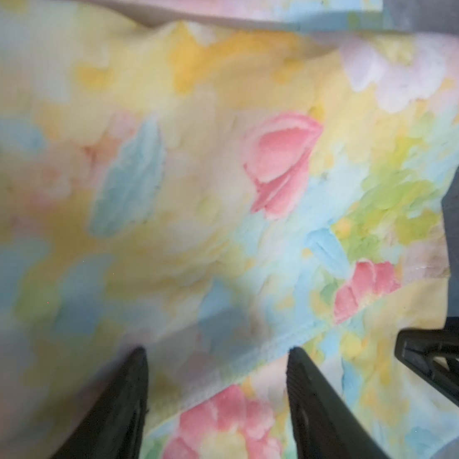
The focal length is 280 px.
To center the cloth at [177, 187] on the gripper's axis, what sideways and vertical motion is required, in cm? Move 1 cm to the left and 6 cm up.
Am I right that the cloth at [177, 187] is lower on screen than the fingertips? No.
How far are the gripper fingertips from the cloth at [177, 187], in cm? Around 6 cm, I'd say.
